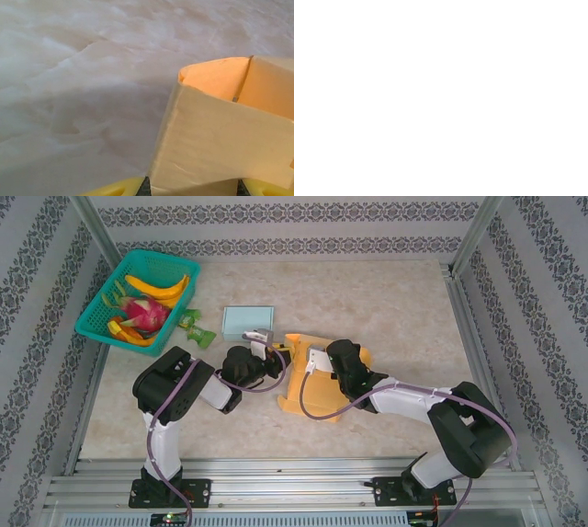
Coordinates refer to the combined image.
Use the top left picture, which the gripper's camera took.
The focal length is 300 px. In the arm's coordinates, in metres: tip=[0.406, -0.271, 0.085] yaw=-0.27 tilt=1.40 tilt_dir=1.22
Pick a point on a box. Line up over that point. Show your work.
Box: pixel (235, 134)
Spot straight below the gripper: (194, 192)
Offset right in the image ≈ 0.000 m
Offset up in the image ≈ 0.003 m
Image right, in the arm's axes = (cos(yaw), sin(yaw)) = (cos(-0.27), sin(-0.27)) = (0.964, -0.267)
Image up, in the arm's axes = (-sin(yaw), cos(yaw)) = (0.267, 0.964)
Move = offset right × image right + offset up × image up = 0.000 × (0.964, -0.267) + 0.003 × (0.267, 0.964) = (0.001, 0.003) m
New position = tip + move = (0.406, -0.271) + (0.001, 0.003) = (0.407, -0.268) m
Length of the move = √(0.001² + 0.003²) = 0.003 m
Lined up to begin with (within 0.02 m)? 0.003 < 0.02, so yes
